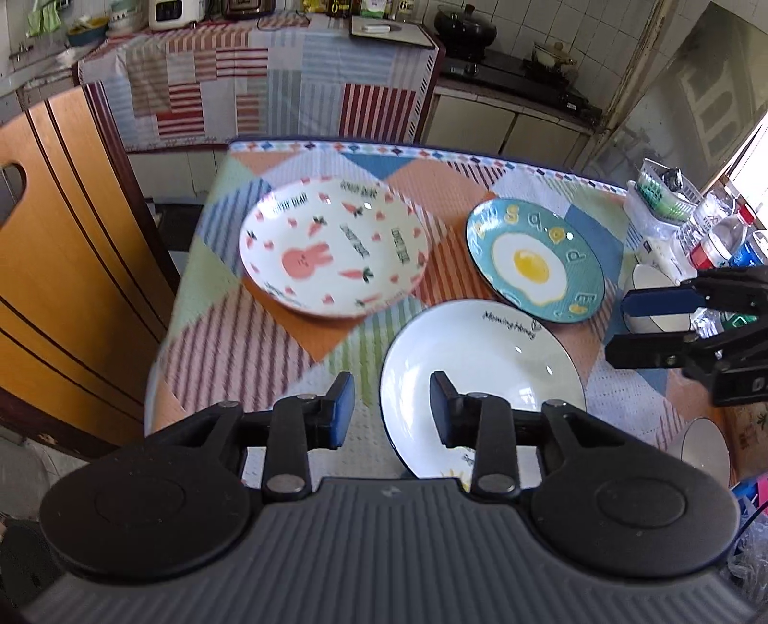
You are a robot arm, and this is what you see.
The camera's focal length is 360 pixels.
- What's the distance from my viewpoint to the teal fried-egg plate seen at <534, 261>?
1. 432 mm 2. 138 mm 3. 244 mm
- 1
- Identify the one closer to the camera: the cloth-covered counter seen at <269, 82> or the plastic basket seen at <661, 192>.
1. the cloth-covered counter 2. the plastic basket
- 2
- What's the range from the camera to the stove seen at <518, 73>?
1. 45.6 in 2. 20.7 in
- 1
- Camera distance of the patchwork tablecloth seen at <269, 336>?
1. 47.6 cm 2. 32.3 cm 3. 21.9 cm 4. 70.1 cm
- 2
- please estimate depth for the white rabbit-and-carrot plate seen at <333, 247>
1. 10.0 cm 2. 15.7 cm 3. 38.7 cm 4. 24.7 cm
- 3
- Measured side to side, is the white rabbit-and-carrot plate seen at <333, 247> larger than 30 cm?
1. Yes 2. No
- 2
